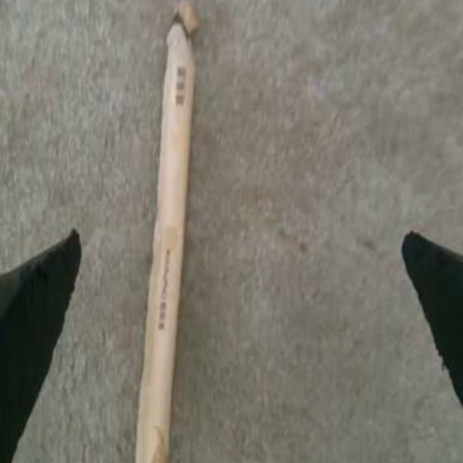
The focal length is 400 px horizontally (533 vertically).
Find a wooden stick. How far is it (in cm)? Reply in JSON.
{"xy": [169, 283], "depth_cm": 23.4}
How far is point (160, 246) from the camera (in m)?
0.237
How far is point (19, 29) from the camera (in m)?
0.273
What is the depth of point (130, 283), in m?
0.248
